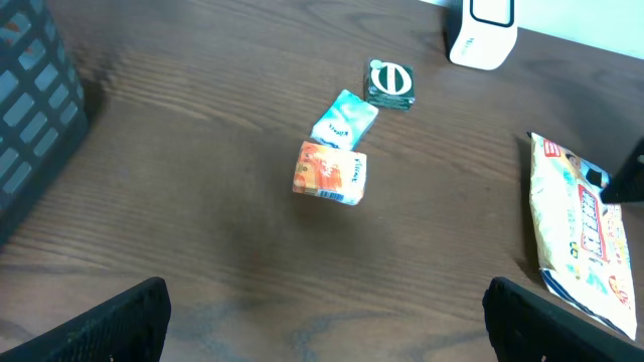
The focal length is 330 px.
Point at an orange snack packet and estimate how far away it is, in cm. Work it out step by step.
Location: (329, 177)
Edges: (296, 166), (365, 181)
Size in the image = √((365 - 296)² + (181 - 166)²) = 71 px
Actual size ≈ 7.5 cm
Depth = focal length × actual size / size in the image = 330 × 7.5 / 71 = 34.9 cm
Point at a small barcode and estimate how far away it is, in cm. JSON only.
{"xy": [336, 196], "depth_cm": 34.7}
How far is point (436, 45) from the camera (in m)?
0.522
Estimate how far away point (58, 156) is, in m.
0.307
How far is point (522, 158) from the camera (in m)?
0.446
